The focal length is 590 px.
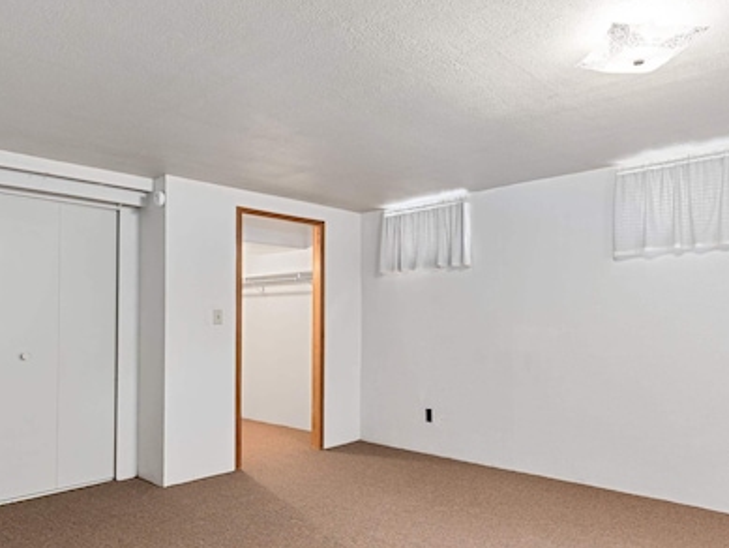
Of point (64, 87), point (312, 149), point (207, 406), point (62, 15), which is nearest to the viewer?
point (62, 15)

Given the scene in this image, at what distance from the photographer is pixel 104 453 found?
4.77 meters

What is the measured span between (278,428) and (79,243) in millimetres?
2964

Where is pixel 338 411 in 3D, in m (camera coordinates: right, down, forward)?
(-0.23, 1.32, 5.68)

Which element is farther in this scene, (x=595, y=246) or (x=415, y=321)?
(x=415, y=321)

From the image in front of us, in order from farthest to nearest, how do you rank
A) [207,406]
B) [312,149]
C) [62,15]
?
1. [207,406]
2. [312,149]
3. [62,15]

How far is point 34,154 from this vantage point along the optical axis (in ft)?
13.8

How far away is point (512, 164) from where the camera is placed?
4095mm

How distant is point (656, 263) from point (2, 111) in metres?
3.90

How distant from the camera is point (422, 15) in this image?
7.04ft

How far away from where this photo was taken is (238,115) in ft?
10.6

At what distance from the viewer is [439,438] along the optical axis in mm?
5135

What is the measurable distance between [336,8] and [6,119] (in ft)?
7.28

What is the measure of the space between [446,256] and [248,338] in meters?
3.30

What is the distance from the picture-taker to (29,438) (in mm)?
4436

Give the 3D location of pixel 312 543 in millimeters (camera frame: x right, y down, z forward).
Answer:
(-274, 1473, 3227)

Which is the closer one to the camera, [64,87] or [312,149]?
[64,87]

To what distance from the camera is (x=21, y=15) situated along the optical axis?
229cm

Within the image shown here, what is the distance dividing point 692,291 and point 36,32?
3668 millimetres

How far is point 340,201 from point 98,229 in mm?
1920

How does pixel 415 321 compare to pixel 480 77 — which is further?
pixel 415 321

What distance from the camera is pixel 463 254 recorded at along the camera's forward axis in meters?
4.96

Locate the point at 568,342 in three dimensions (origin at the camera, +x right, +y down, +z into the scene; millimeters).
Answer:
(1537, 514, 4249)
